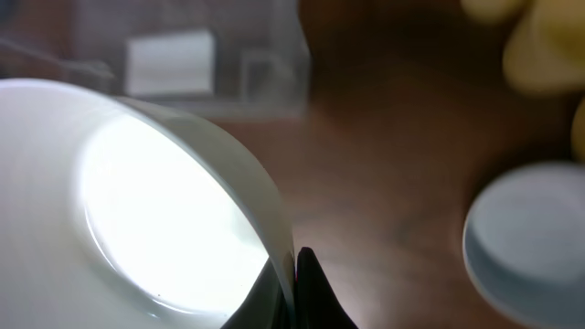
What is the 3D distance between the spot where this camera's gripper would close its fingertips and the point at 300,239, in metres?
0.23

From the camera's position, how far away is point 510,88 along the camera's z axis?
26.0cm

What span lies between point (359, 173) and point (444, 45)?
5.66 inches

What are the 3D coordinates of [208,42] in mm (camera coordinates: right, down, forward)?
(-95, -142, 346)

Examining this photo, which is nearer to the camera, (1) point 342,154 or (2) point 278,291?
(2) point 278,291

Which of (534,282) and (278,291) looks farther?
(534,282)

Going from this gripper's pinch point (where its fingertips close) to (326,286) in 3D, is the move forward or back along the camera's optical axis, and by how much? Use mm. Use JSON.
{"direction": "back", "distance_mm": 23}

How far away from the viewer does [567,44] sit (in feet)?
0.60

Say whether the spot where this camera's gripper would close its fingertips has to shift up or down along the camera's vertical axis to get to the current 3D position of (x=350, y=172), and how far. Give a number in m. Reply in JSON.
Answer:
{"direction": "up", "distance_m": 0.026}

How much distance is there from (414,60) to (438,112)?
0.181 ft

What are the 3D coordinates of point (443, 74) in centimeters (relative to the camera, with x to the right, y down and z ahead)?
(14.4, -8.3, 27.6)

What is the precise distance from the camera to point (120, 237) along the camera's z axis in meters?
0.12

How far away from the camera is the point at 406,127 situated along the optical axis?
0.939 feet

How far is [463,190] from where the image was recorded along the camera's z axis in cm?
27.2

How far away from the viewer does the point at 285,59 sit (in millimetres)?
320

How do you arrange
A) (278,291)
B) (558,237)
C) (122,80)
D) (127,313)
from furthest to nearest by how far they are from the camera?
(122,80) > (558,237) > (127,313) > (278,291)

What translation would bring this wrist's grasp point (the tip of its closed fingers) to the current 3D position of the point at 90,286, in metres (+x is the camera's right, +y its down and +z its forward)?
(-0.083, 0.017, 0.029)

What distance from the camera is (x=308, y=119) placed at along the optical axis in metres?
0.31

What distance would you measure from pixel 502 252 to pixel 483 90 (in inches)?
5.77

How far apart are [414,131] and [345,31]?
0.12 metres

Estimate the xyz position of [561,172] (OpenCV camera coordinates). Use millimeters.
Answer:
(232, 8, 250)

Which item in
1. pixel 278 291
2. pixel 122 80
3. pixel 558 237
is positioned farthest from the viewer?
pixel 122 80

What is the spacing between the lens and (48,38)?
1.385 feet

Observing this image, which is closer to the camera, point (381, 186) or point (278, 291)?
point (278, 291)

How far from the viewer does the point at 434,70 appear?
0.913 ft

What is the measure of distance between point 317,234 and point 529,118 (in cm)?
22.0

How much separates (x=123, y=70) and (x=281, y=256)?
0.40 m
